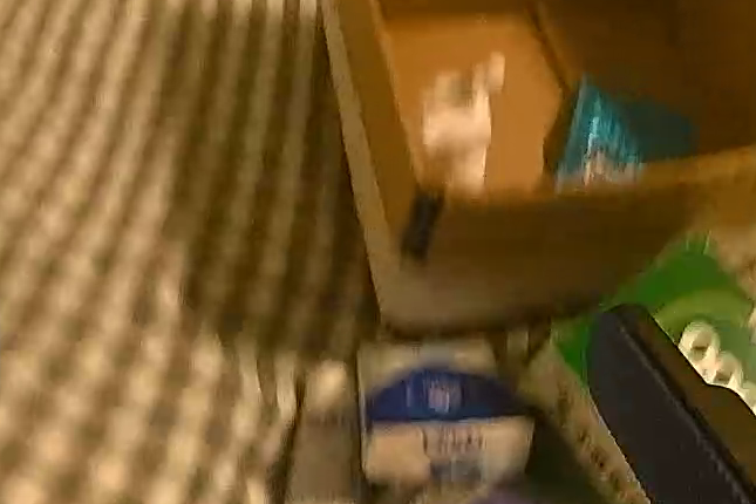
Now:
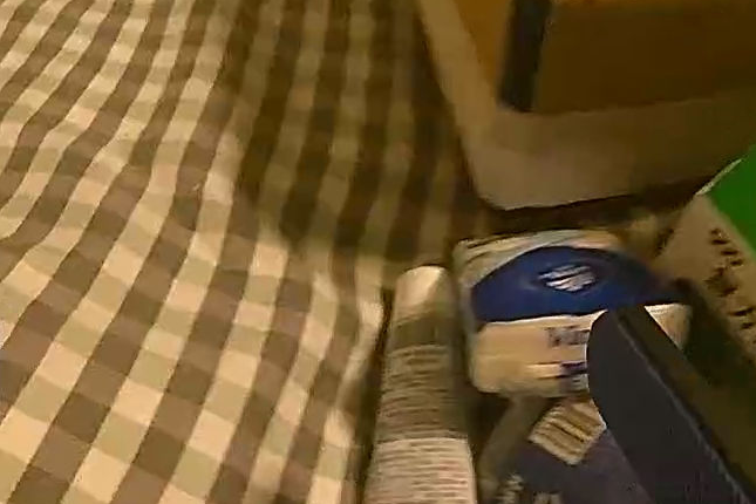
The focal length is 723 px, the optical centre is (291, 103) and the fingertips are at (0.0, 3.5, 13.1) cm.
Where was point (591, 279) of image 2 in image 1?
[458, 398]
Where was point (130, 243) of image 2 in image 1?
[93, 340]
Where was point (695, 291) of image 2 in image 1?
[542, 410]
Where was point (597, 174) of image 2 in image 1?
[478, 301]
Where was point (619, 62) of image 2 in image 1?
[498, 237]
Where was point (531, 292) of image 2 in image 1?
[410, 406]
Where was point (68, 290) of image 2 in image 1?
[45, 380]
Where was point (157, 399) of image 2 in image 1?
[119, 469]
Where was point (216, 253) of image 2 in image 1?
[163, 351]
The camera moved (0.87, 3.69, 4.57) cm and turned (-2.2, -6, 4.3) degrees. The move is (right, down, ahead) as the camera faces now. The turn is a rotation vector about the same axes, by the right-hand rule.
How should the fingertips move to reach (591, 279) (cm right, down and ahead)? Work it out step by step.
In image 1: (458, 398)
Lens distortion: too large to triangulate
Depth by eye ≈ 16.3 cm
Right of the camera ≈ 7.4 cm
Down from the camera ≈ 4.3 cm
Offset = (right, down, depth) − fingertips = (7.4, 4.3, 16.3) − (0.0, 3.5, 13.1) = (7.4, 0.8, 3.2) cm
If I closed now, would that point be between the fingertips? no
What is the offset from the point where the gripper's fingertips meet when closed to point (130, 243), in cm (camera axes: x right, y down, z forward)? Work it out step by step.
In image 1: (93, 340)
Lens distortion: too large to triangulate
Depth by eye ≈ 19.6 cm
Right of the camera ≈ -4.5 cm
Down from the camera ≈ 3.9 cm
Offset = (right, down, depth) − fingertips = (-4.5, 3.9, 19.6) − (0.0, 3.5, 13.1) = (-4.5, 0.4, 6.5) cm
If I closed now, would that point be between the fingertips? no
